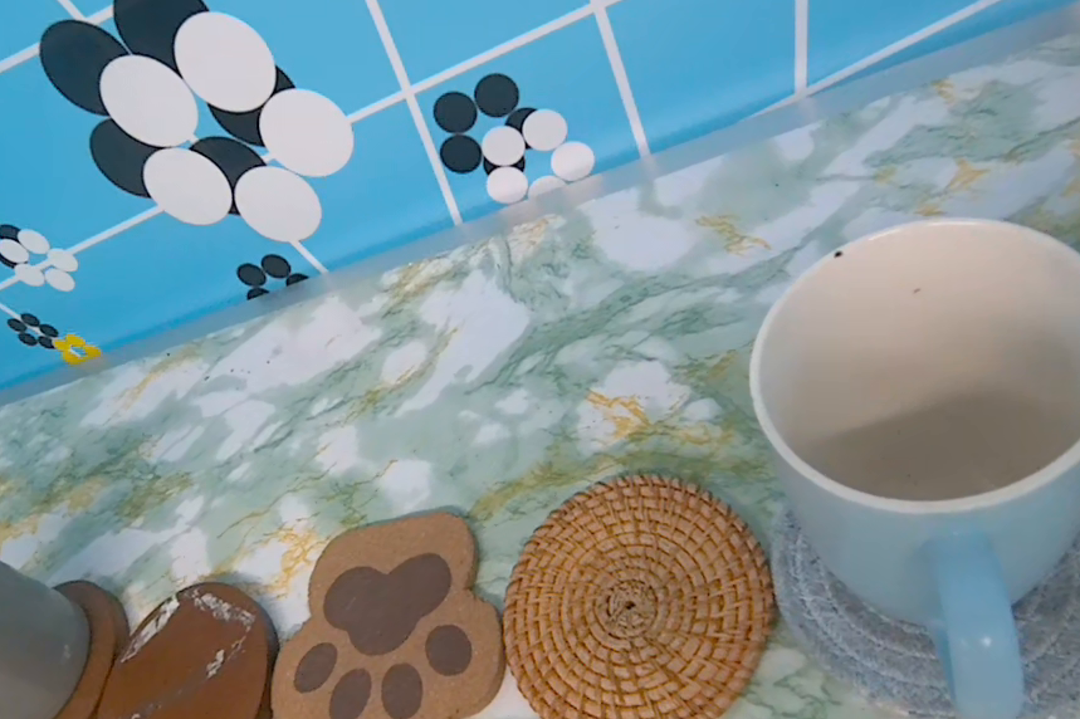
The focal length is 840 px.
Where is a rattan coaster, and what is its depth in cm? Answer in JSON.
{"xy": [635, 611], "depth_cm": 33.0}
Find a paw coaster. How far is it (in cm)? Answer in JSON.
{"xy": [387, 658], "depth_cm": 37.3}
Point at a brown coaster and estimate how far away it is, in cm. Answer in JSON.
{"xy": [76, 714], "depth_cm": 44.8}
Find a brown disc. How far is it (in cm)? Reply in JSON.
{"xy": [186, 702], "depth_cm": 41.3}
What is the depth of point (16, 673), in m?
0.43
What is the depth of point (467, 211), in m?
0.53
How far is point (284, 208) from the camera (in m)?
0.54
